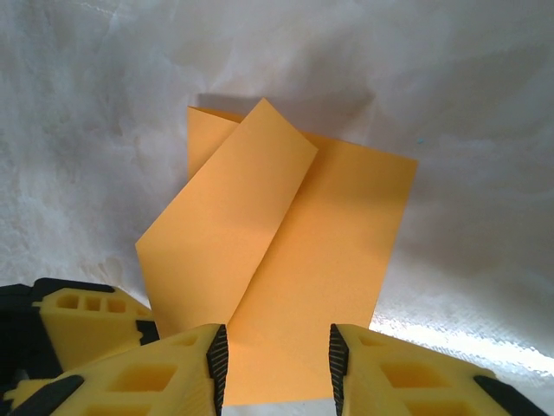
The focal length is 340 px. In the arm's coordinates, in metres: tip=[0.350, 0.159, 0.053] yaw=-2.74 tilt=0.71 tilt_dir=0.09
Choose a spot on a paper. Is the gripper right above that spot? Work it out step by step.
Paper: at (294, 260)
Spot straight below the gripper: (352, 285)
Error right in the picture ≈ -0.026 m
Error up in the picture ≈ 0.003 m
Picture right, in the arm's axes = (cos(yaw), sin(yaw)) = (cos(-2.74), sin(-2.74)) = (-0.920, -0.391)
Picture up, in the arm's axes = (-sin(yaw), cos(yaw)) = (0.391, -0.920)
Move = error right × picture right + error up × picture up = -0.026 × (-0.920, -0.391) + 0.003 × (0.391, -0.920) = (0.025, 0.007) m
New position = tip + move = (0.350, 0.159) + (0.025, 0.007) = (0.375, 0.166) m
Distance to move = √(0.025² + 0.007²) = 0.026 m
Lined up (within 0.02 m)? 0.026 ≥ 0.02, so no
